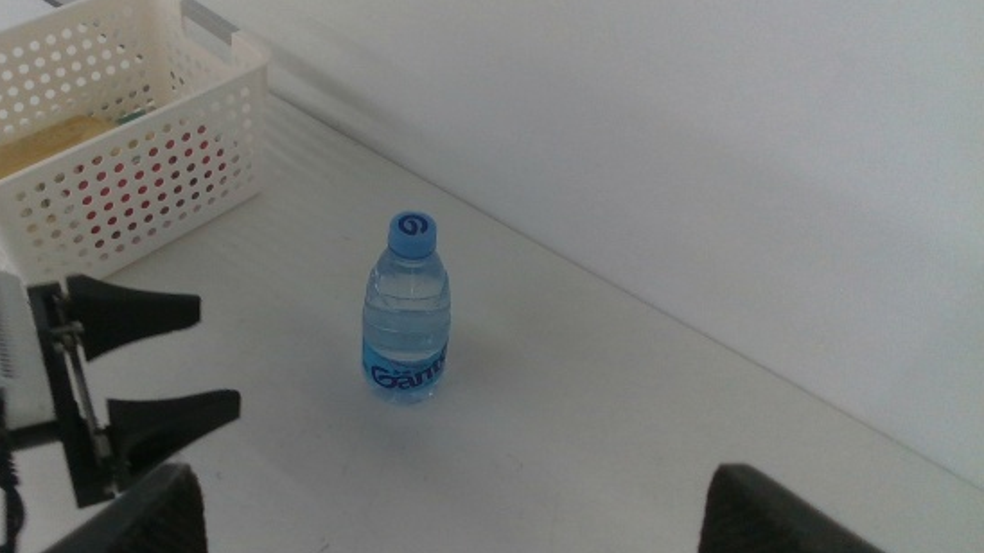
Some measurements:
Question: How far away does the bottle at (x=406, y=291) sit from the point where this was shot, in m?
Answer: About 0.543 meters.

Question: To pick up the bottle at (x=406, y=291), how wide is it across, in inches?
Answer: Looks like 2.4 inches.

